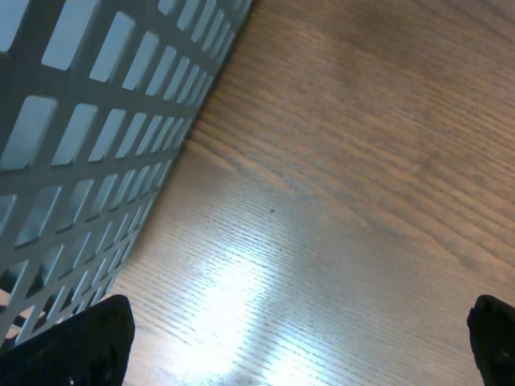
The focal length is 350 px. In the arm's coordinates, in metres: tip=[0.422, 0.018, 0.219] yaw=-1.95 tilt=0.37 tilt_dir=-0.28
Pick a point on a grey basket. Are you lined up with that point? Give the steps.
Grey basket: pixel (84, 74)
Spot straight below the gripper: (306, 208)
Error right in the image ~ -0.078 m
Error up in the image ~ 0.073 m
Image right, in the arm's axes = (cos(yaw), sin(yaw)) = (cos(-1.95), sin(-1.95)) = (-0.370, -0.929)
Image up, in the arm's axes = (-sin(yaw), cos(yaw)) = (0.929, -0.370)
Move = error right * image right + error up * image up = -0.078 * (-0.370, -0.929) + 0.073 * (0.929, -0.370) = (0.097, 0.045) m
New position = tip + move = (0.422, 0.018) + (0.097, 0.045) = (0.519, 0.063) m
Length of the move = sqrt(0.097**2 + 0.045**2) = 0.107 m
Lined up (within 0.02 m)? 0.107 >= 0.02, so no
